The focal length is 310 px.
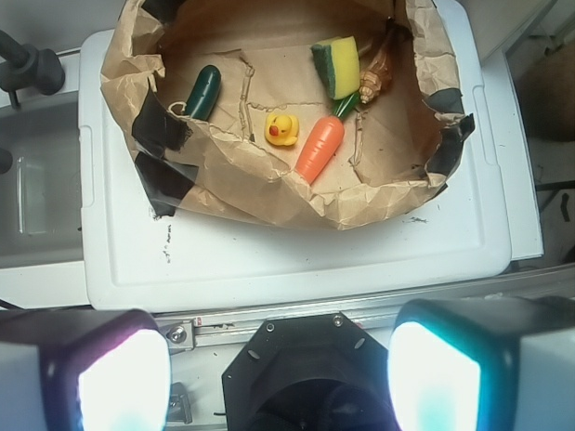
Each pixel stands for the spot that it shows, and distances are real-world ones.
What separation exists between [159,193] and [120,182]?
77mm

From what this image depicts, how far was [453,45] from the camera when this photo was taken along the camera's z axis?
1.014 feet

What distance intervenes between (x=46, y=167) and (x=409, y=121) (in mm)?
387

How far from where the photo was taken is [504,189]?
0.296 meters

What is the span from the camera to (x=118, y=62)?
0.193 m

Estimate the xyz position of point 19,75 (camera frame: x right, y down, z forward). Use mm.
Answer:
(-275, -145, 276)

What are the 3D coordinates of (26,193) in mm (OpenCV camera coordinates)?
(-297, -25, 316)

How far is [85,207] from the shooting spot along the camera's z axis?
0.954ft

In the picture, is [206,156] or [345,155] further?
[345,155]

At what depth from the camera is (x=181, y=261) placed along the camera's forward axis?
0.286m

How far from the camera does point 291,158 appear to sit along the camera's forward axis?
0.295m

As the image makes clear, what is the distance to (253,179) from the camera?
0.179m

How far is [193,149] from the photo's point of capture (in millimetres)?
180

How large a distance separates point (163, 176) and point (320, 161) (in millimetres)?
137

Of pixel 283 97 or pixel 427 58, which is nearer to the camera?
pixel 427 58

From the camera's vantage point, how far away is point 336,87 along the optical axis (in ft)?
0.883

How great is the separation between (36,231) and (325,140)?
327 mm

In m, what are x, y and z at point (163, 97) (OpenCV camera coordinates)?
(-0.123, -0.119, 0.298)

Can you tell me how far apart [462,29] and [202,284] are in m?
0.371

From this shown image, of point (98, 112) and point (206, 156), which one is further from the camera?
point (98, 112)

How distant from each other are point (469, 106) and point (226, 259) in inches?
11.11
